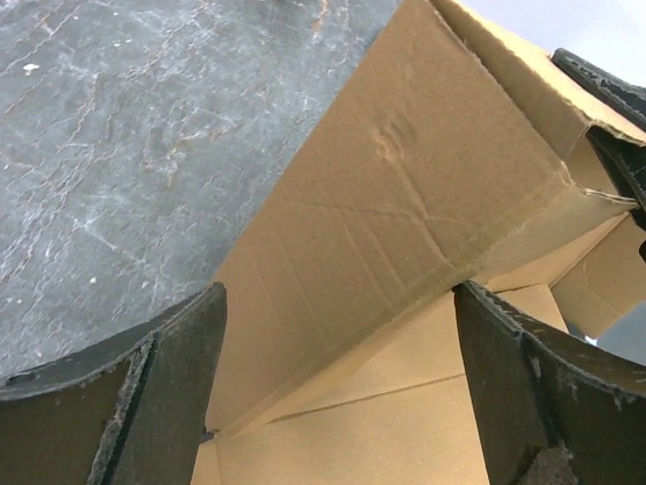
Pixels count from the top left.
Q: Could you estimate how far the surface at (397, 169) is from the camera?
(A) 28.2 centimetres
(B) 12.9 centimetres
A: (B) 12.9 centimetres
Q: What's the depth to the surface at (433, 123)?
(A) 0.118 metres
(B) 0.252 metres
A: (A) 0.118 metres
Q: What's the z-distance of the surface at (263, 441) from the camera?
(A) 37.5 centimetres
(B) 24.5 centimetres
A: (B) 24.5 centimetres
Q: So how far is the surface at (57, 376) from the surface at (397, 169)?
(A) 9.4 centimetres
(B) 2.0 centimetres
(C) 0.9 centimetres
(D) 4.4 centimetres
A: (A) 9.4 centimetres
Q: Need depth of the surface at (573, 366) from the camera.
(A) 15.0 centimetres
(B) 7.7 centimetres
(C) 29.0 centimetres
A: (B) 7.7 centimetres
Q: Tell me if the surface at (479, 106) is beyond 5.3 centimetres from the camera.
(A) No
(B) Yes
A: (B) Yes
